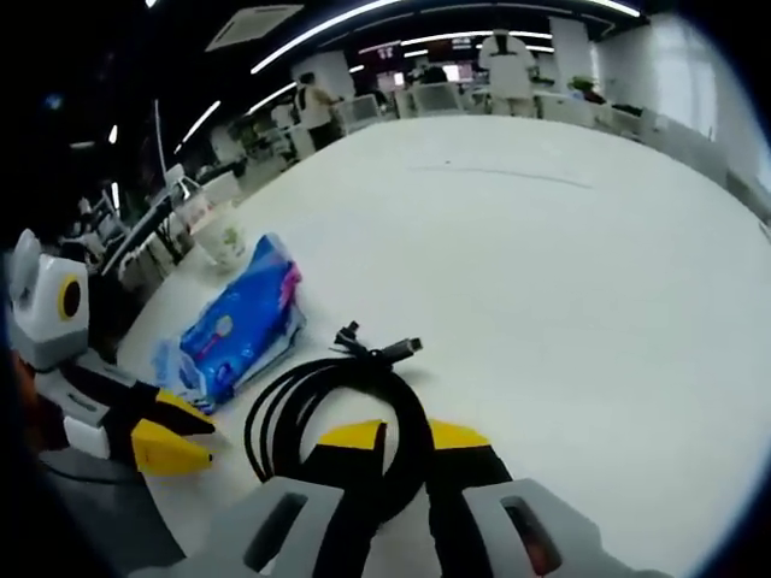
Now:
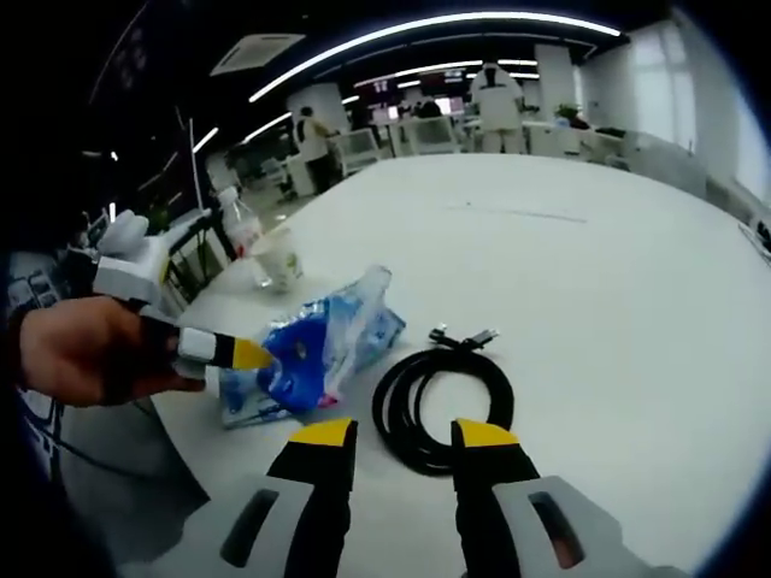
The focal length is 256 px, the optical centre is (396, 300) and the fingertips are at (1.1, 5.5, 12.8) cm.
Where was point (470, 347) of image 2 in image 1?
[382, 360]
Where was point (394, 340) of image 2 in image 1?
[296, 339]
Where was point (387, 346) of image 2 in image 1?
[287, 345]
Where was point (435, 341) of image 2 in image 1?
[341, 346]
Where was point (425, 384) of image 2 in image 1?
[317, 404]
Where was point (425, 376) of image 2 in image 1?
[318, 394]
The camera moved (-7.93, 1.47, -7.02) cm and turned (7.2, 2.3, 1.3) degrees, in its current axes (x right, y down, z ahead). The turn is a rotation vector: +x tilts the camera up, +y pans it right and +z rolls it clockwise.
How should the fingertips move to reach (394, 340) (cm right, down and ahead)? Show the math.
Same point in image 1: (296, 339)
Lens distortion: small
Without the rotation = (296, 339) rotated by (-7.2, -2.3, -1.3) degrees = (282, 376)
Parallax in x = 282 - 394 = -112 px
Pixels from centre = 282 - 396 = -114 px
Depth = (focal length * move right - pixels from centre * move ahead) / parallax = (256 * (-7.93) - (-114) * (-7.02)) / (-112) = (-2030.08 - 800.28) / (-112) = -2830.36 / (-112) = 25.3 cm
Right of the camera = (x - centre x) * depth / focal length = (394 - 396) * 25.3 / 256 = -0.2 cm
Down from the camera = (y - centre y) * depth / focal length = (340 - 300) * 25.3 / 256 = 4.0 cm
Offset = (right, down, depth) - fingertips = (-0.2, 4.0, 25.3) - (1.1, 5.5, 12.8) = (-1.3, -1.5, 12.5) cm
Between the fingers? no
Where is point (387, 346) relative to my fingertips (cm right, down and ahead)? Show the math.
Same point in image 1: (287, 345)
Lens distortion: small
Without the rotation = (287, 345) rotated by (-7.2, -2.3, -1.3) degrees = (272, 383)
Parallax in x = 272 - 387 = -115 px
Pixels from centre = 272 - 396 = -124 px
Depth = (focal length * move right - pixels from centre * move ahead) / parallax = (256 * (-7.93) - (-124) * (-7.02)) / (-115) = (-2030.08 - 870.48) / (-115) = -2900.56 / (-115) = 25.2 cm
Right of the camera = (x - centre x) * depth / focal length = (387 - 396) * 25.2 / 256 = -0.9 cm
Down from the camera = (y - centre y) * depth / focal length = (346 - 300) * 25.2 / 256 = 4.5 cm
Offset = (right, down, depth) - fingertips = (-0.9, 4.5, 25.2) - (1.1, 5.5, 12.8) = (-2.0, -1.0, 12.4) cm
Between the fingers? no
